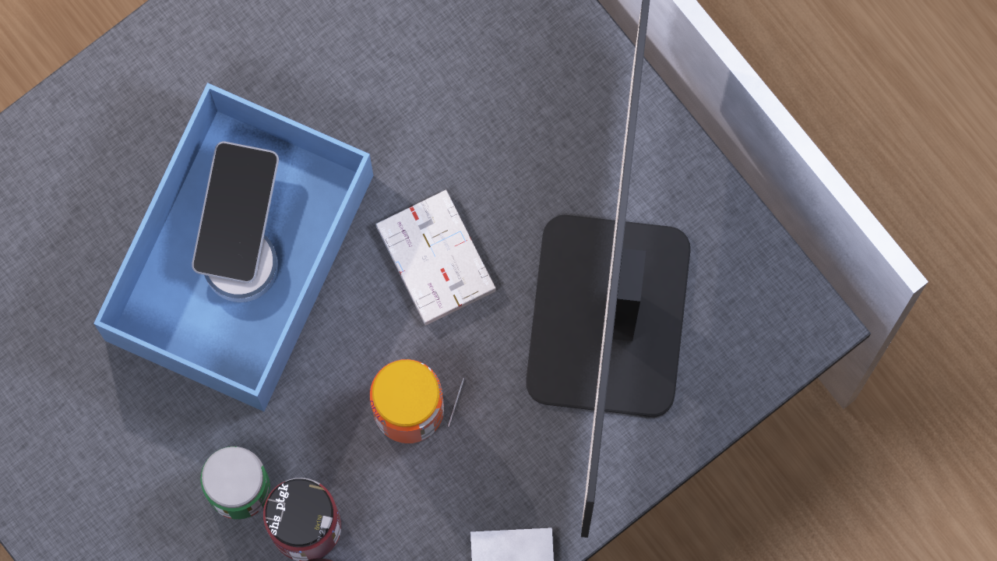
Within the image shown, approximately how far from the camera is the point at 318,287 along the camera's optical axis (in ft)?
14.27

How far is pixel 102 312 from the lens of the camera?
4.25 meters

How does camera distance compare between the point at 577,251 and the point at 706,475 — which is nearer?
the point at 577,251

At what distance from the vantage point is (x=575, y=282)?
436.5cm

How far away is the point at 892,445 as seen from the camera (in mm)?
5015

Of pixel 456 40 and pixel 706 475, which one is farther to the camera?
pixel 706 475

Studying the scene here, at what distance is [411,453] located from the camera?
4342 millimetres

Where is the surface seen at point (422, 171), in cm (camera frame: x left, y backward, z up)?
(8.7, -439.8, 12.5)

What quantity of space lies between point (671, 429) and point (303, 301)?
1.464ft

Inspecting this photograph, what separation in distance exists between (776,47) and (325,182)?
0.94 m

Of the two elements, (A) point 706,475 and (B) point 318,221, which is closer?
(B) point 318,221

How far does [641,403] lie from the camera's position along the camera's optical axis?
4341 mm

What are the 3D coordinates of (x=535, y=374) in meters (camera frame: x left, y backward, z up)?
(-0.042, -4.347, -0.107)

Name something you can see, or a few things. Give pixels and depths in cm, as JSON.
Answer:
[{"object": "phone", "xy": [235, 212], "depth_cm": 433.2}, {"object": "jar", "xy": [406, 400], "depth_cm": 422.3}]

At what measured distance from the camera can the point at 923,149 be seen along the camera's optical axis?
508.4 centimetres

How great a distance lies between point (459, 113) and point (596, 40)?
0.18m

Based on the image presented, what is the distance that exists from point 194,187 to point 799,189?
0.69 m

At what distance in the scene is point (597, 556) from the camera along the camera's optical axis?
196.49 inches
